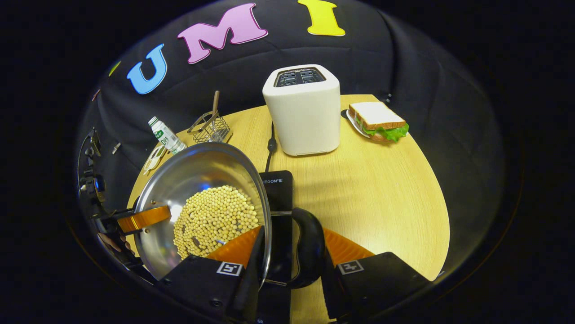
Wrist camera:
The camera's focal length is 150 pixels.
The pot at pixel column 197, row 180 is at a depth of 0.213 metres.
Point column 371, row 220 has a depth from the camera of 0.192 metres.
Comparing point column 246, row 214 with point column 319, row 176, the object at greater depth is point column 319, row 176.
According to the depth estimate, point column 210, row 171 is 0.206 metres from the camera.
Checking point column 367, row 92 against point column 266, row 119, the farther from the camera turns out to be point column 367, row 92.
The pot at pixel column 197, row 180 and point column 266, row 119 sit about 0.329 metres from each other.
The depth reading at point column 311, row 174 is 0.279 metres.
